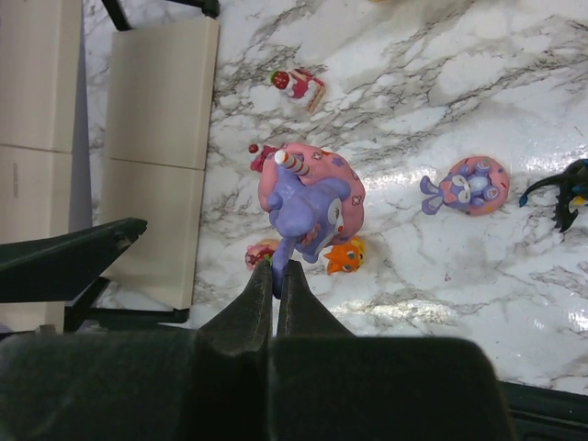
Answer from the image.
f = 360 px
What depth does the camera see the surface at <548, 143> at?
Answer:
14.0 inches
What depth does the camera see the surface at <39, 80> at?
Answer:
15.5 inches
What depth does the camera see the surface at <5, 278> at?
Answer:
6.8 inches
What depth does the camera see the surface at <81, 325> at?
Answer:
23.1 inches
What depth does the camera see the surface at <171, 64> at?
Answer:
22.9 inches
